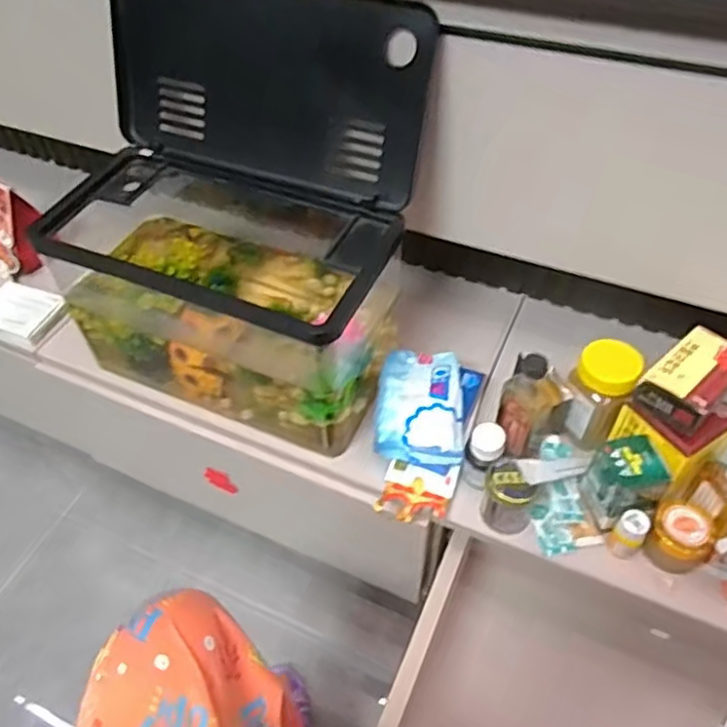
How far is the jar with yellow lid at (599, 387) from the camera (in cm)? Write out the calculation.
Edge pixels: (627, 343), (572, 442)
True size ~ 11.5 cm
Size in the image = sqrt((627 - 572)**2 + (442 - 343)**2) = 113 px
Focal length ~ 640 px
Distance from the camera = focal length * true size / size in the image = 640 * 11.5 / 113 = 65.1 cm
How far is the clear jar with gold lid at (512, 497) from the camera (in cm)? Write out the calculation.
Edge pixels: (509, 459), (509, 535)
True size ~ 7.3 cm
Size in the image = 535 - 459 = 76 px
Distance from the camera = focal length * true size / size in the image = 640 * 7.3 / 76 = 61.5 cm
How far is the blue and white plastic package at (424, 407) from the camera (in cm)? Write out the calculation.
Edge pixels: (420, 353), (420, 465)
True size ~ 12.0 cm
Size in the image = 465 - 353 = 112 px
Distance from the camera = focal length * true size / size in the image = 640 * 12.0 / 112 = 68.6 cm
